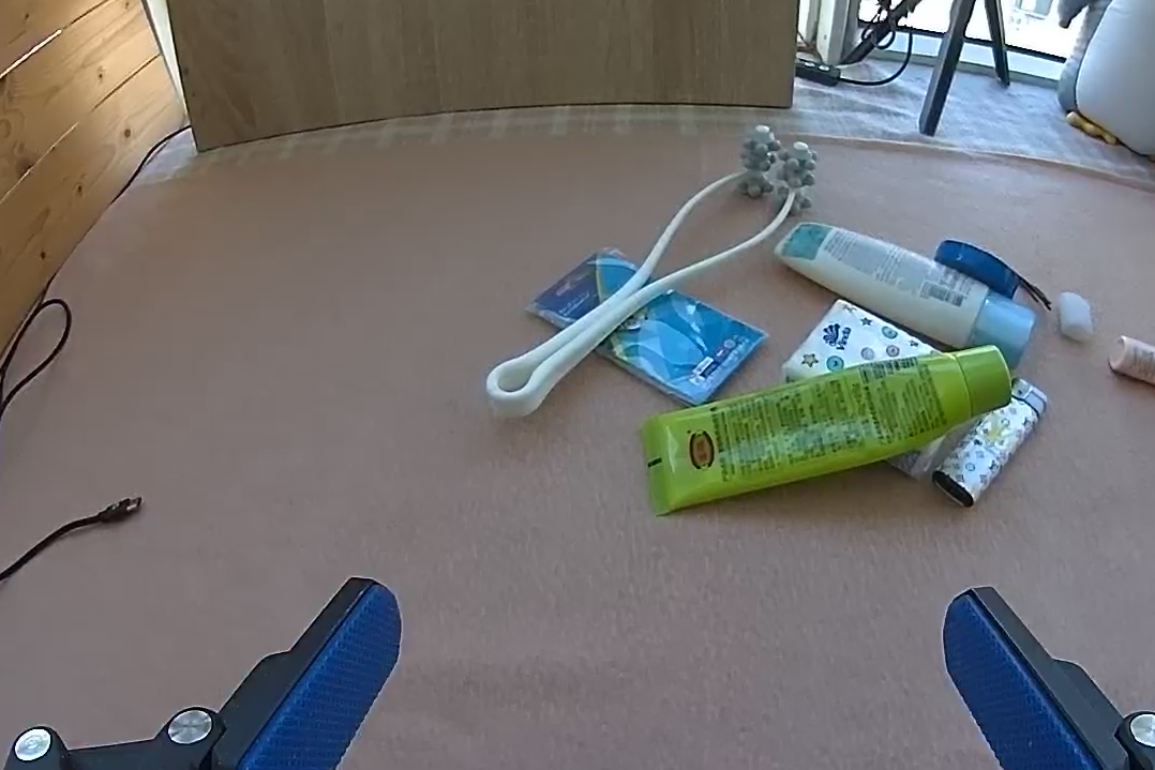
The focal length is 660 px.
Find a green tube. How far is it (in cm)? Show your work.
Position in the image: (851, 417)
Edge pixels: (647, 469), (1011, 377)
Apparent size = √((1011 − 647)² + (469 − 377)²) = 375 px
Real size ≈ 15.6 cm
Distance from the camera = focal length × real size ÷ apparent size = 660 × 15.6 ÷ 375 = 27.5 cm
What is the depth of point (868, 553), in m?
0.255
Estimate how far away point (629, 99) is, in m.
0.489
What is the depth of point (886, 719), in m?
0.211
